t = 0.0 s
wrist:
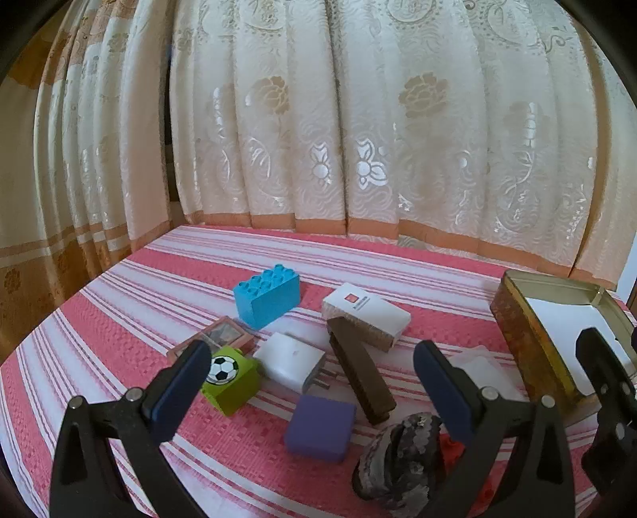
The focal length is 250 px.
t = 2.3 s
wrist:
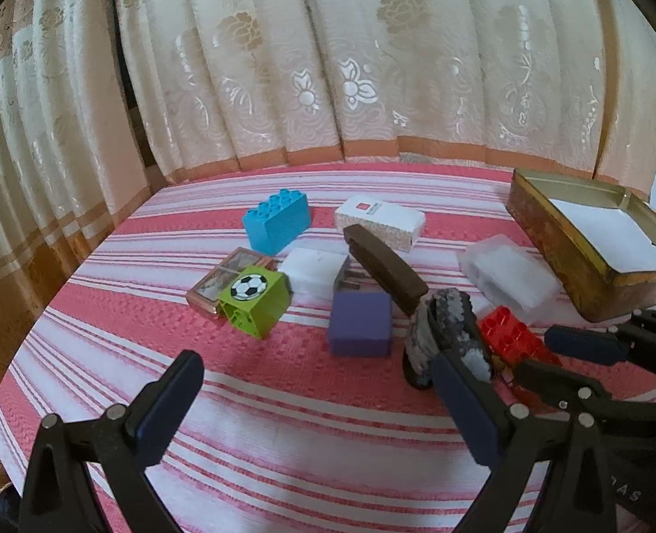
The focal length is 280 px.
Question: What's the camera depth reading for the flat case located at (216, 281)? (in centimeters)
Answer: 21.5 centimeters

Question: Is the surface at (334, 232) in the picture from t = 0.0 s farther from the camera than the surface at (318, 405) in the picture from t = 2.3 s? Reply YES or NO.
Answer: YES

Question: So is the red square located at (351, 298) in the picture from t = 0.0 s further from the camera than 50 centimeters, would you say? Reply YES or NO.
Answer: NO

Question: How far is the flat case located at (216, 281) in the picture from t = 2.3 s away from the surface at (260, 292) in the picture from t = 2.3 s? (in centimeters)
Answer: 5.9 centimeters

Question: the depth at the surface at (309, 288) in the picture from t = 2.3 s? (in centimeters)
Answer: 20.7 centimeters

